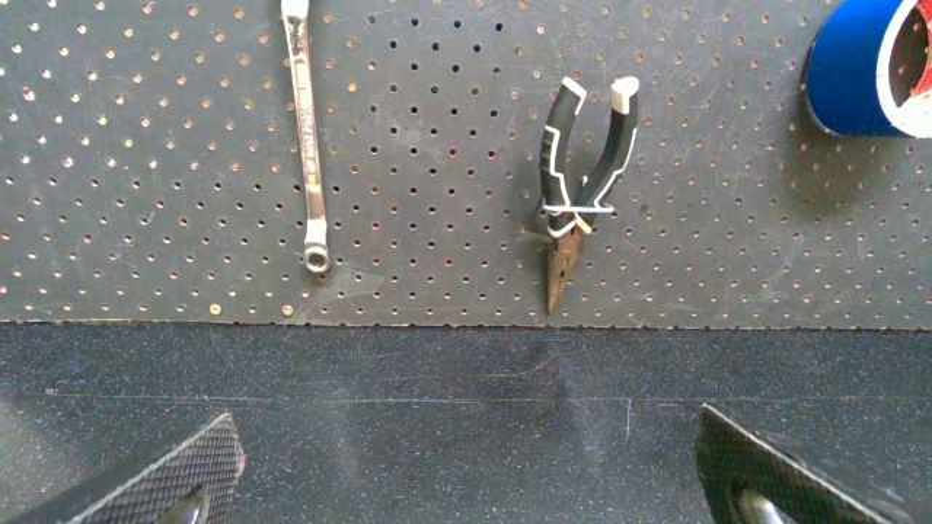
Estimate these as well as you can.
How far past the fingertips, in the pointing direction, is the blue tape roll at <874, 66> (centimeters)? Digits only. 24.1
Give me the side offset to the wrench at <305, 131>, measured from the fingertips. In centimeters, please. 11.0 to the left
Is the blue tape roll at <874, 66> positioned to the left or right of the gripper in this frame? right
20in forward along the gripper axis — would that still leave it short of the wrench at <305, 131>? No
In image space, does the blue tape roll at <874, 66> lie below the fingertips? No
